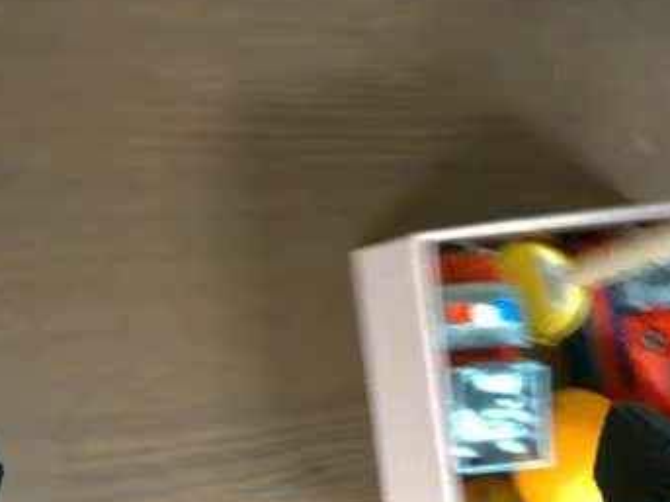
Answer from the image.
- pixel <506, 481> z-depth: 29.8 cm
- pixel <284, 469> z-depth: 33.5 cm
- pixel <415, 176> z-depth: 36.0 cm
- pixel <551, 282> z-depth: 33.0 cm
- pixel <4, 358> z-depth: 31.1 cm
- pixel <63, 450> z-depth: 31.4 cm
